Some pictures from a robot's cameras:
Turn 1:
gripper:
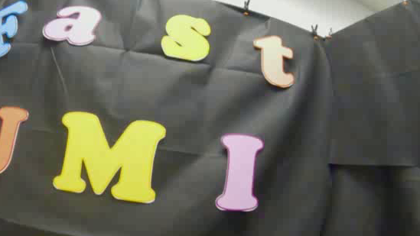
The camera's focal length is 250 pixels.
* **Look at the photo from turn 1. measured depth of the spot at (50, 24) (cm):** 81
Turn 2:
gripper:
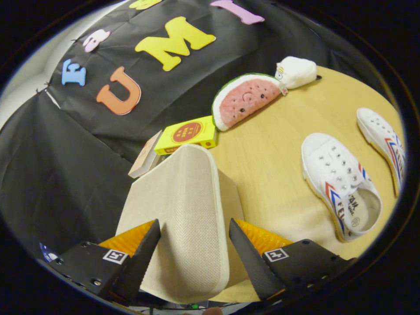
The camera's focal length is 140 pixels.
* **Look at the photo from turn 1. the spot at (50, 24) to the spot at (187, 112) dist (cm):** 72
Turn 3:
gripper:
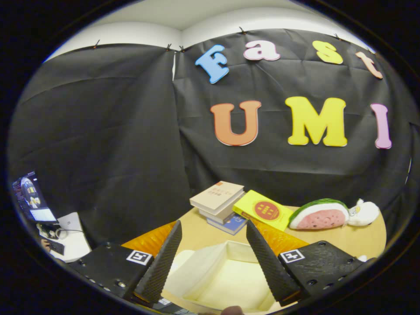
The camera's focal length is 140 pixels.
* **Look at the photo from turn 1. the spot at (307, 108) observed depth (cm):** 104
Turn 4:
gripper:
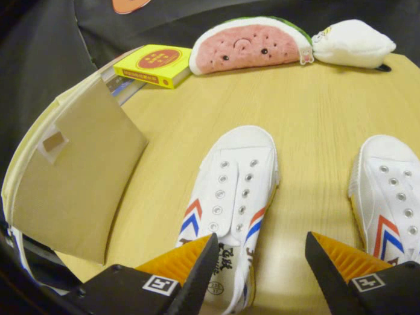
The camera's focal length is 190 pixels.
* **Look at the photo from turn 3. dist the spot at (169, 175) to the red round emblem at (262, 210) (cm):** 67
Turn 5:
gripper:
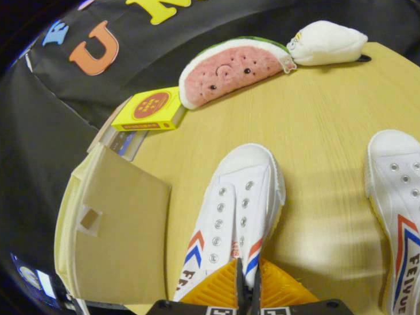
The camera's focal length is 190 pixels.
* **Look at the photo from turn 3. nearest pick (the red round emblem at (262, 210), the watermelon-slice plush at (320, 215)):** watermelon-slice plush
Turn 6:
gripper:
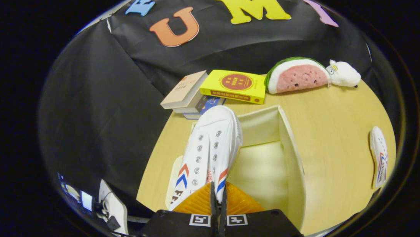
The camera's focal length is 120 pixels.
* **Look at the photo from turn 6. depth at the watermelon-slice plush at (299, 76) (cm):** 34
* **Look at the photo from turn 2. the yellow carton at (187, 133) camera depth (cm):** 54
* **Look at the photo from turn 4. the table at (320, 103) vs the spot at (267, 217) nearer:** spot at (267, 217)
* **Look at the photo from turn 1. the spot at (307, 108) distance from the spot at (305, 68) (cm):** 23
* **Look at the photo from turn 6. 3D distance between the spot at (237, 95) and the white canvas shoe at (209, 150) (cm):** 36
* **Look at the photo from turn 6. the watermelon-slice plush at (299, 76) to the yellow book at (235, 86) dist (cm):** 26
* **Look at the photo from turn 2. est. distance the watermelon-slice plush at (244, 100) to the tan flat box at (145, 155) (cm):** 48
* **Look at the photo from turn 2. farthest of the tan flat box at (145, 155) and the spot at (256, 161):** tan flat box at (145, 155)
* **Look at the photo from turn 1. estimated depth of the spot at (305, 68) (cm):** 110
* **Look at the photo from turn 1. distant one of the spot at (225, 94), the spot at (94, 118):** spot at (225, 94)
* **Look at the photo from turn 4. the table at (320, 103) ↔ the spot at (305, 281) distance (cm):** 28
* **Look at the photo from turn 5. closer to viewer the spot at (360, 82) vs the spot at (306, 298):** spot at (306, 298)
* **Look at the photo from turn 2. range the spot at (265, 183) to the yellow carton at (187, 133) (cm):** 37
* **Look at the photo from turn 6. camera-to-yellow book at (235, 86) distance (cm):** 48
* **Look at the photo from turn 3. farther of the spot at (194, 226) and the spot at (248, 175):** spot at (248, 175)
